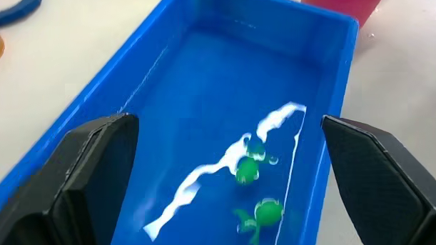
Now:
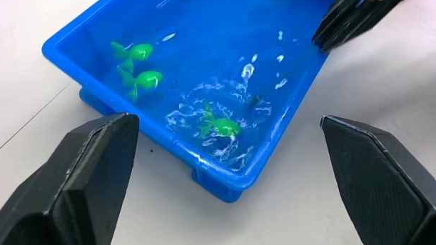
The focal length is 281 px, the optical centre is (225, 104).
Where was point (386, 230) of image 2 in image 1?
on the gripper
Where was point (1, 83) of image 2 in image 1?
out of view
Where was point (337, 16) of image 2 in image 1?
moved
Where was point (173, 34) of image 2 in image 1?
hidden
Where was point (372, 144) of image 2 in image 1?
on the gripper
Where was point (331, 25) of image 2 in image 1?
moved
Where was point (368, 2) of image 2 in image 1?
moved
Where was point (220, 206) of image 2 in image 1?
out of view
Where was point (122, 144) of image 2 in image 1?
on the gripper
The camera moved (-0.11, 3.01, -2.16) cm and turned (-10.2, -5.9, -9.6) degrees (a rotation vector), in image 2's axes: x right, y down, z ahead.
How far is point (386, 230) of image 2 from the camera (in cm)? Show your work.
In image 1: it moves with the camera, so can't triangulate
Estimated depth: about 6.4 cm
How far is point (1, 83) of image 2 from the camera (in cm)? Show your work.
In image 1: out of view, so can't triangulate
Estimated depth: about 27.2 cm
